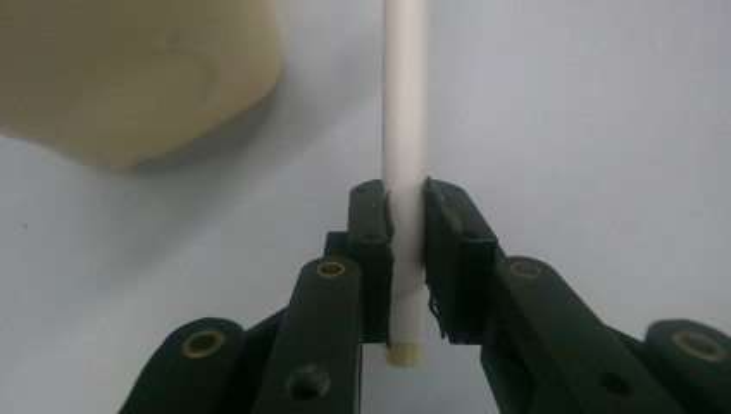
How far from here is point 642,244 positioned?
0.470 ft

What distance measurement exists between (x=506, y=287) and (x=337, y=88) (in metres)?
0.11

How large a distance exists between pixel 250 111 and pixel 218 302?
73mm

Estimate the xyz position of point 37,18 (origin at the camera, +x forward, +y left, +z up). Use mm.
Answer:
(66, 58, 33)

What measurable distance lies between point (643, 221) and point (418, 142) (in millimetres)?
107

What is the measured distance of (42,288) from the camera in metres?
0.13

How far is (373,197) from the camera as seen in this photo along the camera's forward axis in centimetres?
9.7

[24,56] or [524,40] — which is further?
[524,40]

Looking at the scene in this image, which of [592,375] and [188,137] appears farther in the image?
[188,137]

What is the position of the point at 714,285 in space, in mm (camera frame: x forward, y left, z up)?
(141, -133, -30)

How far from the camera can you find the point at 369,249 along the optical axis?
0.255 ft

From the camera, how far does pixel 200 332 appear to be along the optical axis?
6.1cm

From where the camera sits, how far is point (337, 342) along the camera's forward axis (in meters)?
0.06

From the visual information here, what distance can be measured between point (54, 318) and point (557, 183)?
7.49 inches

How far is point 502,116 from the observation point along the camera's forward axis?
149 millimetres

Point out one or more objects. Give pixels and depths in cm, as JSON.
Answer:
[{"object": "white stick", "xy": [406, 104], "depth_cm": 9.7}]

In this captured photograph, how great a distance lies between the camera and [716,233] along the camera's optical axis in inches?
5.71

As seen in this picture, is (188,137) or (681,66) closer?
(188,137)
